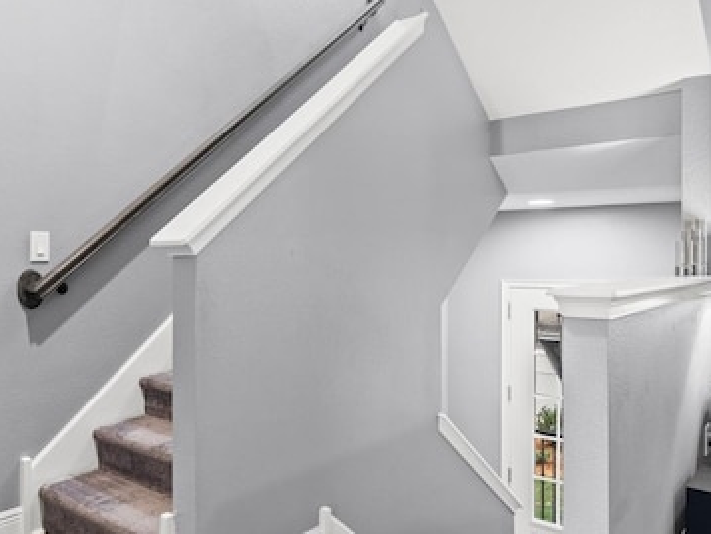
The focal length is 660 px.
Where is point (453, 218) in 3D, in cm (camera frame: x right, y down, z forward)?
(44, -22, 307)

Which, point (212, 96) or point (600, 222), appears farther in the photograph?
point (600, 222)

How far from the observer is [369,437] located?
2544 mm

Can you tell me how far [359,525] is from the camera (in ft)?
8.15

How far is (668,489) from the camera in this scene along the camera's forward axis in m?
2.33

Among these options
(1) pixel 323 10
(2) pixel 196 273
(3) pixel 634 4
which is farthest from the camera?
(1) pixel 323 10

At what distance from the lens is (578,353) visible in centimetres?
182

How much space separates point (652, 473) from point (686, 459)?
53 cm

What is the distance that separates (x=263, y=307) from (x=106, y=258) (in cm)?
96

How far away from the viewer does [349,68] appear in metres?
2.46

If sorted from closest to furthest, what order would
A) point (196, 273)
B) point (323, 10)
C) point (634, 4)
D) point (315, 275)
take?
point (196, 273) → point (315, 275) → point (634, 4) → point (323, 10)

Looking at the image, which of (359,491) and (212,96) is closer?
(359,491)

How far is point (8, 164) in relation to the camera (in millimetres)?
2332

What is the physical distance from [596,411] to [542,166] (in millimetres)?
1808

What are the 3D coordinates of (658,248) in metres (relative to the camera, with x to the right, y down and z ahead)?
(1.87, -0.12, 4.26)

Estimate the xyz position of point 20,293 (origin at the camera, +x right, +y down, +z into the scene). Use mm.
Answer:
(-1240, 99, 2365)

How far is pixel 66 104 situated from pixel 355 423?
167cm

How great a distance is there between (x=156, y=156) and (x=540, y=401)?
10.5ft

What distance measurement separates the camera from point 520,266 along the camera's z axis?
15.7 feet

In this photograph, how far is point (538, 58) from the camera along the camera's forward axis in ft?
9.84

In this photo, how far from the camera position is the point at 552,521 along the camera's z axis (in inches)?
185

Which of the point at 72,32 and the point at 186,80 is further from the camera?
the point at 186,80

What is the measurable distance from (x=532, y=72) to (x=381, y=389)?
1597mm
